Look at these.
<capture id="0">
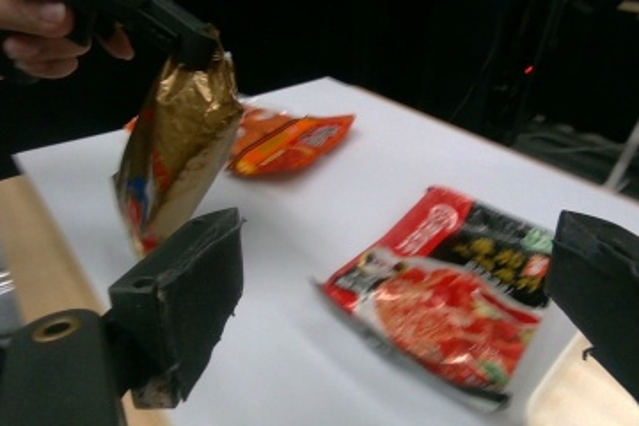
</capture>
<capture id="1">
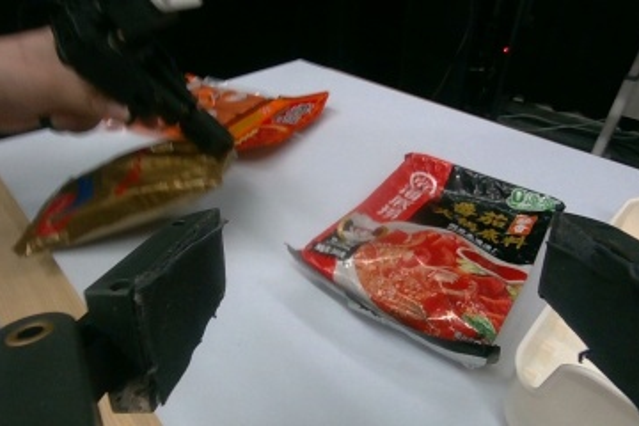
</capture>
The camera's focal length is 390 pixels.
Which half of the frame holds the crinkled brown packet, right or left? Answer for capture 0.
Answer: left
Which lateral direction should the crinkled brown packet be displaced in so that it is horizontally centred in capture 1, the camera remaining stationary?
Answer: right
